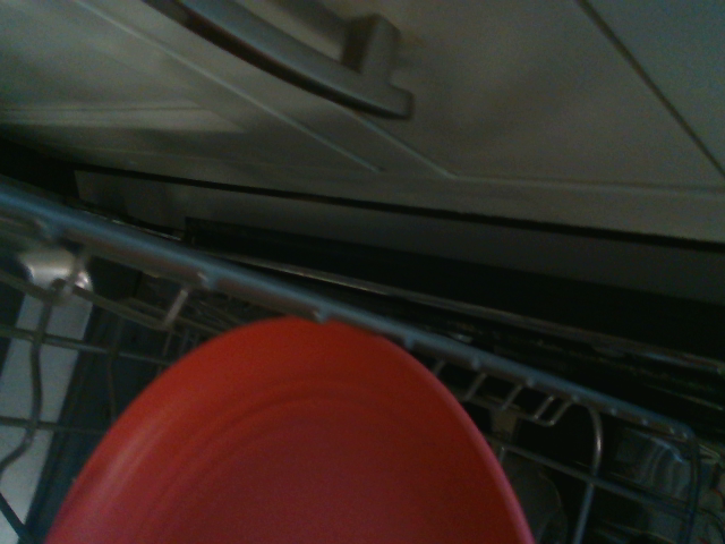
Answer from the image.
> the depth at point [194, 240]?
Roughly 615 millimeters.
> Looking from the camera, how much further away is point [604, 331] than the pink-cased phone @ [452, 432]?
Not in this picture.
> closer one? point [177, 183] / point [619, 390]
Point [619, 390].
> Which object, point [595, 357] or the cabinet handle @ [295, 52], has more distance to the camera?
Point [595, 357].
